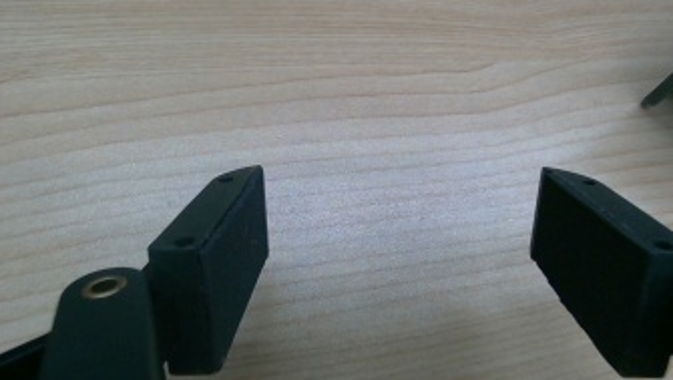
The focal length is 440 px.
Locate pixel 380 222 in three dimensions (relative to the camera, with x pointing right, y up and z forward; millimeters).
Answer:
(14, -10, 135)

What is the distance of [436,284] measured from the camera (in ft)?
0.42

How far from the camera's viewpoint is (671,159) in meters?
0.15

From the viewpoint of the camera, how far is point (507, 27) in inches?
6.86

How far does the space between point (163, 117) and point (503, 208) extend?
11.4 centimetres

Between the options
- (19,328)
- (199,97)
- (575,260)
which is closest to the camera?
(575,260)

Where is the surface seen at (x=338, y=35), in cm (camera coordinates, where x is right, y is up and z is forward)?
(0.1, 5.9, 16.5)

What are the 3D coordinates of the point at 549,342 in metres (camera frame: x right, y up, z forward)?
(0.061, -0.044, 0.123)

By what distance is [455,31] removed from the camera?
0.561 feet

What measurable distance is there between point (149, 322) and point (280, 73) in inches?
4.46

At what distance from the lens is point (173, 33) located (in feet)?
0.52

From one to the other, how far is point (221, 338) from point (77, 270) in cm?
6.9

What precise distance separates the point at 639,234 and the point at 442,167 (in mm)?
79

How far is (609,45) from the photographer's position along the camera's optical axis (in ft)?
0.57

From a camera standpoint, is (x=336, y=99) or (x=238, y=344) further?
(x=336, y=99)

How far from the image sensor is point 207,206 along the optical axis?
0.265ft

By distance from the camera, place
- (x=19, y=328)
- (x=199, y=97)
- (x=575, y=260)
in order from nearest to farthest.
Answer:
(x=575, y=260) < (x=19, y=328) < (x=199, y=97)

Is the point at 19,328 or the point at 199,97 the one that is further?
the point at 199,97

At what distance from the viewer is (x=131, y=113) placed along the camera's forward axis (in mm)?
143

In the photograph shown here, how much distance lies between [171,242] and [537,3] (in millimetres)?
183

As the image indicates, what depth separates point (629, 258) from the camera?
6.8cm

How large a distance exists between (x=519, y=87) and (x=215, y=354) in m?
0.14

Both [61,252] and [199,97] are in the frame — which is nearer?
[61,252]
